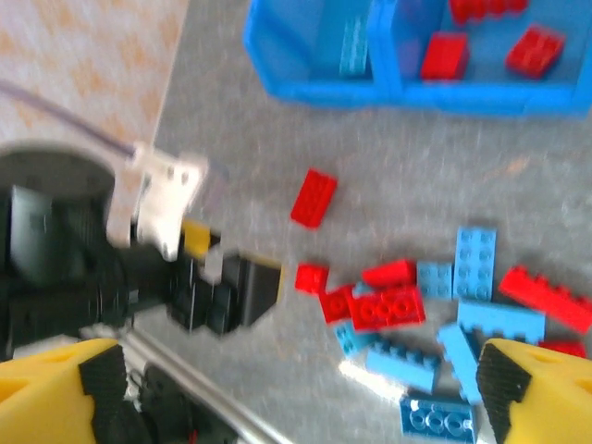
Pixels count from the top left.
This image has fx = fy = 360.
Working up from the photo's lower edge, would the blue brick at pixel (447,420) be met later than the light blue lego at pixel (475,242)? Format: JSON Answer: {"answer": "no"}
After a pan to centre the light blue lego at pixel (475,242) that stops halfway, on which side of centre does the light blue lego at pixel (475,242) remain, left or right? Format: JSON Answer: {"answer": "right"}
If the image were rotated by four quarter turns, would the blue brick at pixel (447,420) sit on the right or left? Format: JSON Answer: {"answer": "right"}
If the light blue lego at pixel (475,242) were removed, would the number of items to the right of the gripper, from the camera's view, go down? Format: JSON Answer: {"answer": "yes"}
